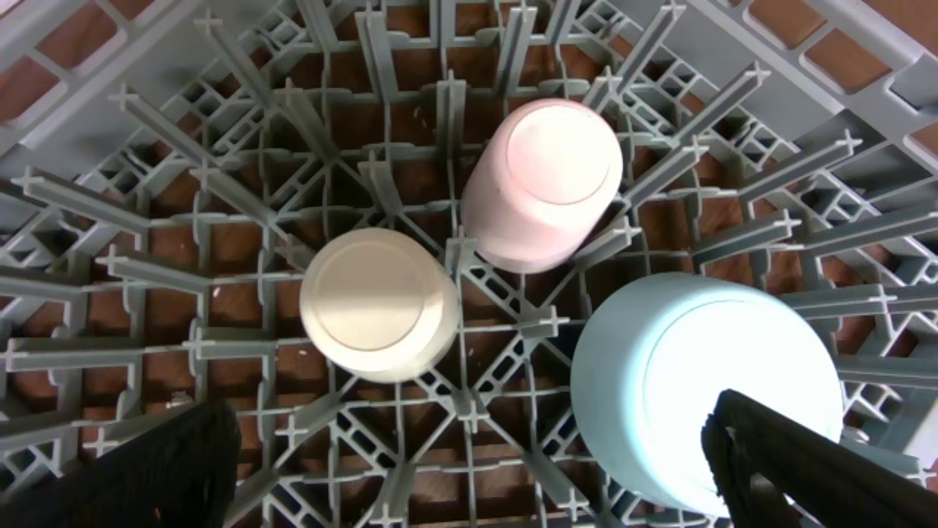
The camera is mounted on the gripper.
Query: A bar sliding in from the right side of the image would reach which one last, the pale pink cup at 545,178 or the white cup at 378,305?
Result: The white cup
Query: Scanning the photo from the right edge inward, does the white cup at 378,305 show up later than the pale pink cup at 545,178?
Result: Yes
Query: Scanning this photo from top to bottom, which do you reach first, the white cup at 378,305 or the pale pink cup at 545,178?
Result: The pale pink cup
